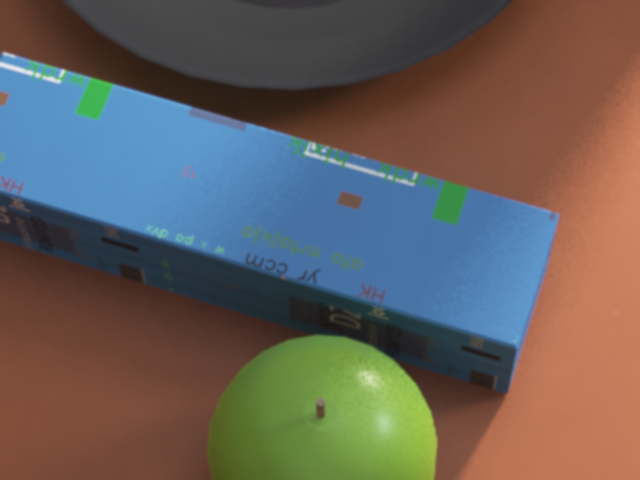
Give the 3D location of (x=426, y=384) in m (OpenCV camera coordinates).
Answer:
(0.034, 0.046, 0.634)

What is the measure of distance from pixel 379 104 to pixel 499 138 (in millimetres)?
42

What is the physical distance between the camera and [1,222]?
642mm

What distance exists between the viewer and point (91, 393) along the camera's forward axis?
2.081 ft

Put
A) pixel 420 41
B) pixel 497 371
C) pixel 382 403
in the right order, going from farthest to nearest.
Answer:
pixel 420 41 > pixel 497 371 > pixel 382 403

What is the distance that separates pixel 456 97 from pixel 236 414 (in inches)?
6.24

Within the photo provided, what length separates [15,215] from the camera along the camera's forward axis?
24.90 inches

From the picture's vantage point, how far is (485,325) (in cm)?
59.9

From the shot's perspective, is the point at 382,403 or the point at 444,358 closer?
the point at 382,403

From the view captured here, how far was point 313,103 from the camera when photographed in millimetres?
677

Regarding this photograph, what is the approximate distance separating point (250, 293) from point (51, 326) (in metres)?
0.068

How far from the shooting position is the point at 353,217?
615mm

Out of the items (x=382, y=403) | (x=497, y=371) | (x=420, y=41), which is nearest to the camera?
(x=382, y=403)

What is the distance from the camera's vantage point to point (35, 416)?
2.071 ft

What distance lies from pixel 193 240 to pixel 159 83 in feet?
0.290

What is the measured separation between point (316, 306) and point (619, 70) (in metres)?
0.143

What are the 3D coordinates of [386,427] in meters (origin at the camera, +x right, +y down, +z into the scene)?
(0.019, 0.053, 0.567)

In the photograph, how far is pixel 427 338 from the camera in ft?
2.008

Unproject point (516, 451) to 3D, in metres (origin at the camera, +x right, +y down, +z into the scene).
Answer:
(0.061, 0.066, 0.625)

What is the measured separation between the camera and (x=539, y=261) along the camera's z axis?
608mm

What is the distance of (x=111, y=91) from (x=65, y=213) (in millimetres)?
44

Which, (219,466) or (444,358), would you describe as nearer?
(219,466)

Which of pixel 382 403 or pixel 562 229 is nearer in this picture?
pixel 382 403
